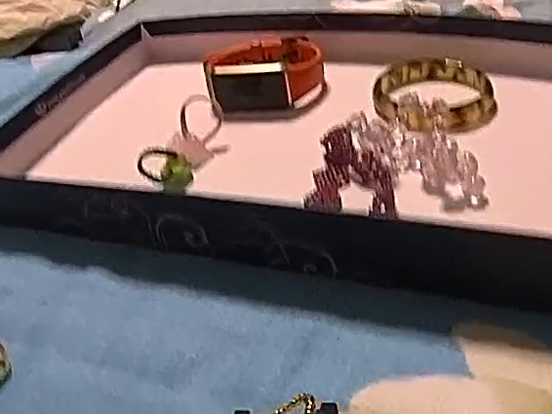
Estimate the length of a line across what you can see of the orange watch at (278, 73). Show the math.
Real size: about 6.2 cm
Edge pixels: (206, 80), (323, 70)
Apparent size = sqrt((323 - 206)^2 + (80 - 70)^2) = 117 px
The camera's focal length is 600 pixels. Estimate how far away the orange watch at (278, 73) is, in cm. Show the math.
Depth = focal length * real size / apparent size = 600 * 6.2 / 117 = 31.8 cm
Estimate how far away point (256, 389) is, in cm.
18.2
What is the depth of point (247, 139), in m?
0.29
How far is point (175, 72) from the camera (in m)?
0.37
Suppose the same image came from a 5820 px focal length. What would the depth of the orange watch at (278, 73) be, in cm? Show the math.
Depth = focal length * real size / apparent size = 5820 * 6.2 / 117 = 308.4 cm
